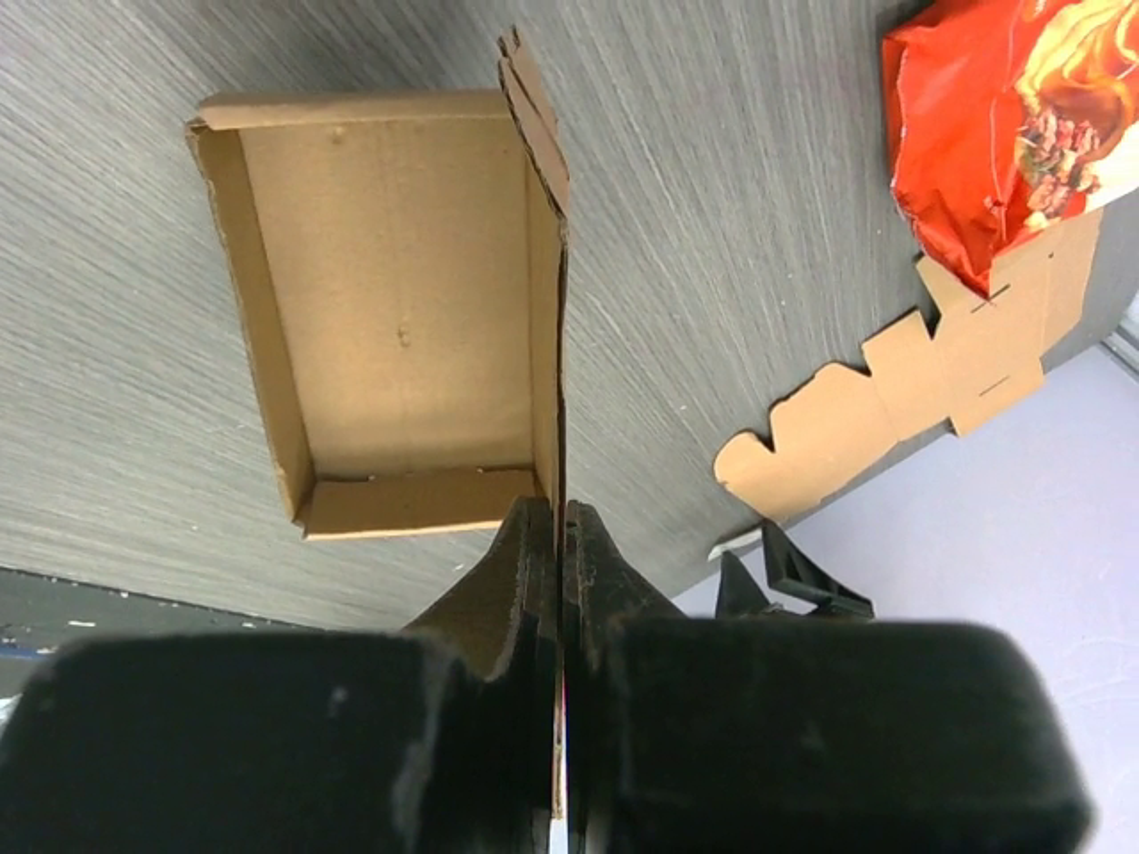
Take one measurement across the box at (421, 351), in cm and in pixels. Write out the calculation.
Actual size ≈ 13.3 cm
Opposite edges: (364, 95), (461, 527)
Size in the image = √((461 - 364)² + (527 - 95)²) = 443 px
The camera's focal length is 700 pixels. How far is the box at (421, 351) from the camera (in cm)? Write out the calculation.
Depth = focal length · actual size / size in the image = 700 · 13.3 / 443 = 21.0 cm
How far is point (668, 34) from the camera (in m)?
0.241
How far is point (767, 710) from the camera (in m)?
0.031
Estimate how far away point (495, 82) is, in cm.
22.9
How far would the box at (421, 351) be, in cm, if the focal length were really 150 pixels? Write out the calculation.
Depth = focal length · actual size / size in the image = 150 · 13.3 / 443 = 4.5 cm
